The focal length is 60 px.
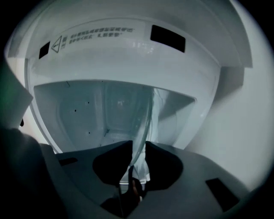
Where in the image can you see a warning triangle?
(56, 45)

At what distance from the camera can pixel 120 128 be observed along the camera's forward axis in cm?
33.7

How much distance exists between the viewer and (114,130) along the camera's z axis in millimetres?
332

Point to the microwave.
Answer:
(129, 58)

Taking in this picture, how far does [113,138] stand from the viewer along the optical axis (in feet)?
0.969
